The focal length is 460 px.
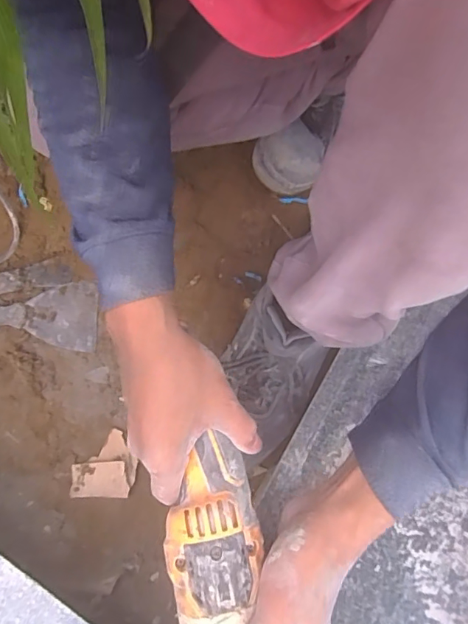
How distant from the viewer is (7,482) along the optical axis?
1.707ft

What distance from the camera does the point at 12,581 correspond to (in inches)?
15.18

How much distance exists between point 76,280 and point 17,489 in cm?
26.6

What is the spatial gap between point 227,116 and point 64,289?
1.014 feet

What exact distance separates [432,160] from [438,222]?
0.026m

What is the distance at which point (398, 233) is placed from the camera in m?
0.217

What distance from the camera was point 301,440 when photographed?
44.7 centimetres

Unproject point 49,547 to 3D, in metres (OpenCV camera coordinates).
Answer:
(-0.207, 0.261, 0.499)

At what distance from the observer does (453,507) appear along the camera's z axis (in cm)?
42.9

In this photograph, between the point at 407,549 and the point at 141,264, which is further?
the point at 407,549

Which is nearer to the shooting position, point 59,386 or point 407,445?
point 407,445

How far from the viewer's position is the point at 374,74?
0.613ft

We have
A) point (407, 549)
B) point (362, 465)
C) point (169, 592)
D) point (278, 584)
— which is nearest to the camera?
point (278, 584)

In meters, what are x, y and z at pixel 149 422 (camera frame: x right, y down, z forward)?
(-0.055, 0.071, 0.293)

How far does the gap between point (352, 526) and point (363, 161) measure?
0.224 meters

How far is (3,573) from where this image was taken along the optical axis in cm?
38.7

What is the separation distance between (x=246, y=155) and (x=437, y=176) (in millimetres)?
505

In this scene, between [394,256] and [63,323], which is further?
[63,323]

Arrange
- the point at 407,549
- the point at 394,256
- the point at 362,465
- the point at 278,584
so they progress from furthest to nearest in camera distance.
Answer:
the point at 407,549 > the point at 362,465 > the point at 278,584 > the point at 394,256

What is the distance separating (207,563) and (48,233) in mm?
487

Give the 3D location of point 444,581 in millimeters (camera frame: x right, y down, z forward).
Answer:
(174, 227, 405)

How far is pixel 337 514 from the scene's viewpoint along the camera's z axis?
0.308 meters

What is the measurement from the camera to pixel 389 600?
1.313 feet
